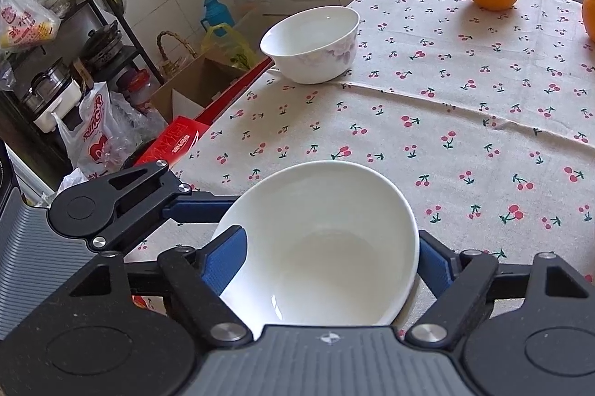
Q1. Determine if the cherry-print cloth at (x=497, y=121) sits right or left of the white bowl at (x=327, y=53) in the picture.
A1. right

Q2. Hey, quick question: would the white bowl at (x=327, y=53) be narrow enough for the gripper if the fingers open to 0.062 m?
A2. no

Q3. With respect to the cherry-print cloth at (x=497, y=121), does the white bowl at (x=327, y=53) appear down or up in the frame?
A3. up

